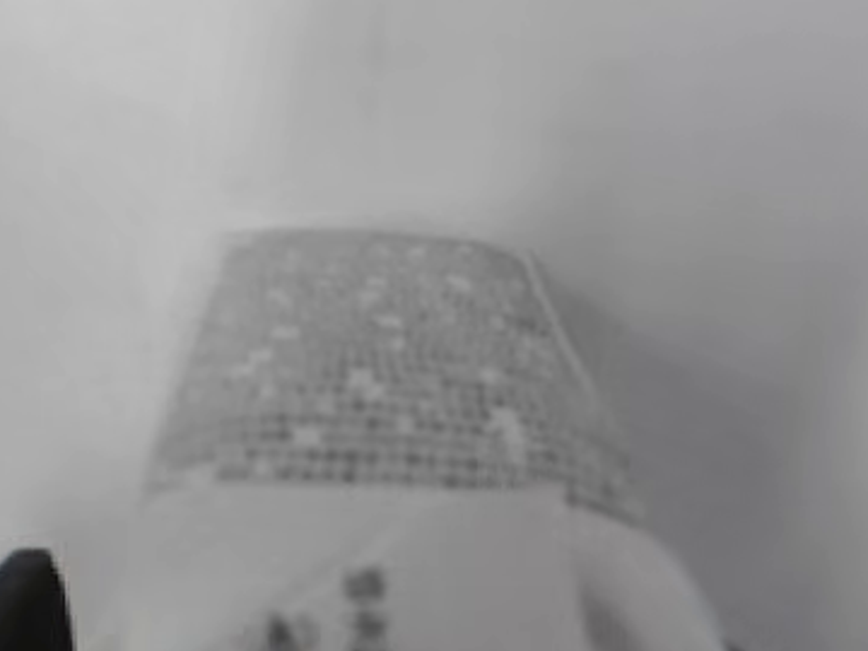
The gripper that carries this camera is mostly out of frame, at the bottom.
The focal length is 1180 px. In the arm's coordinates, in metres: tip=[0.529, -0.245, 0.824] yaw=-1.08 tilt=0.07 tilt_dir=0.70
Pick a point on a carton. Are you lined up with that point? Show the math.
Carton: pixel (370, 370)
Spot straight below the gripper: (313, 479)
Offset right in the image ~ 0.004 m
Offset up in the image ~ 0.037 m
Image right, in the arm's axes = (cos(yaw), sin(yaw)) = (cos(-1.08), sin(-1.08)) = (0.471, -0.882)
Image up, in the arm's axes = (-sin(yaw), cos(yaw)) = (0.882, 0.471)
Move = offset right * image right + offset up * image up = 0.004 * (0.471, -0.882) + 0.037 * (0.882, 0.471) = (0.035, 0.014) m
Target = tip + move = (0.529, -0.245) + (0.035, 0.014) = (0.564, -0.231) m
Length of the move = sqrt(0.035**2 + 0.014**2) = 0.038 m
Lined up (within 0.02 m)? 0.038 >= 0.02, so no
